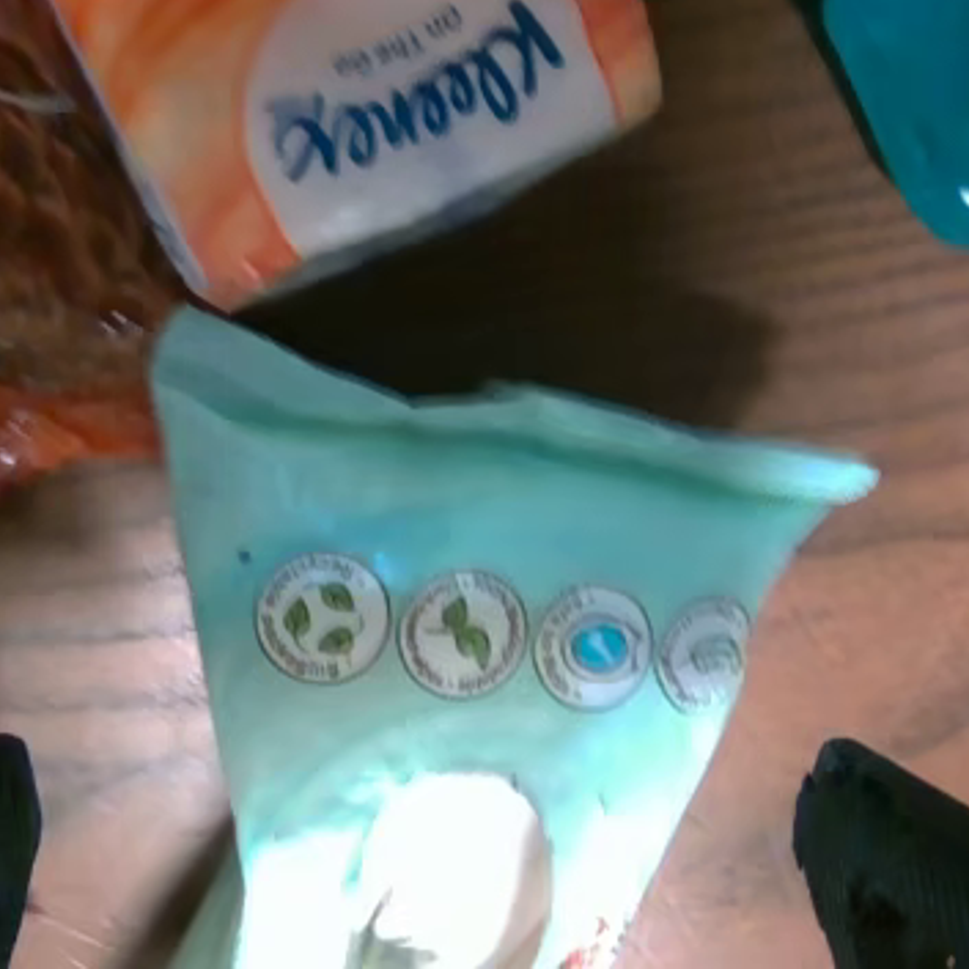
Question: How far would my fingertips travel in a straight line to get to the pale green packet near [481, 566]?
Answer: 1.0 in.

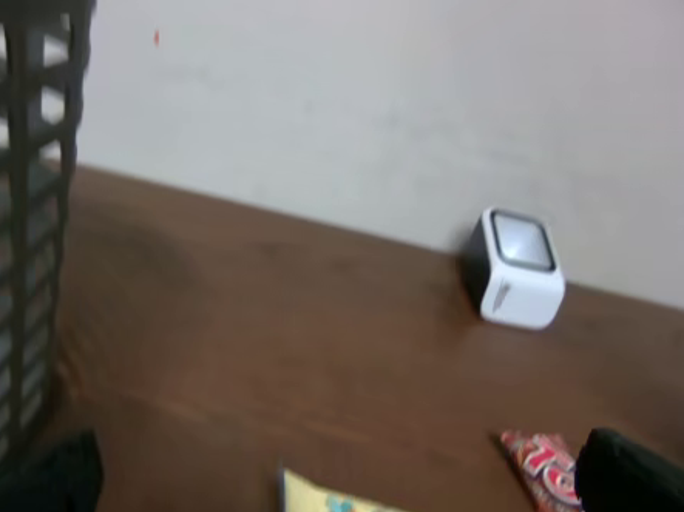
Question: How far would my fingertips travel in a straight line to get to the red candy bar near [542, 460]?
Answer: 12.6 in.

